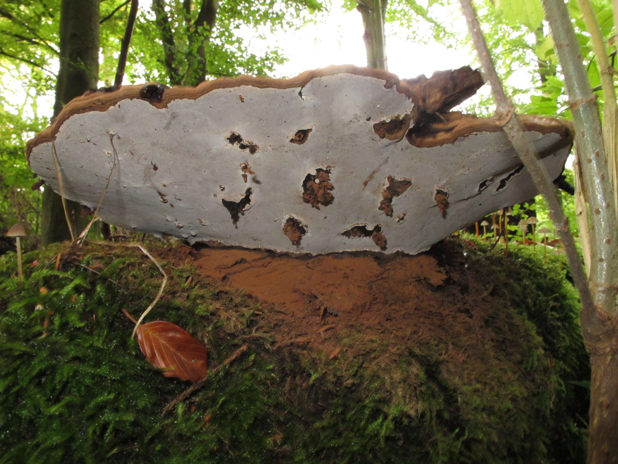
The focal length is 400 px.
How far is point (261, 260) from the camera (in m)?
0.35
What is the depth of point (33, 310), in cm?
25.0
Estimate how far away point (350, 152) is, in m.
0.27
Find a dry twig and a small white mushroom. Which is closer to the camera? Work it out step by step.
Dry twig: pixel (203, 380), depth ≈ 24.4 cm
Small white mushroom: pixel (18, 235), depth ≈ 31.2 cm
Depths: 24.4 < 31.2
Answer: dry twig
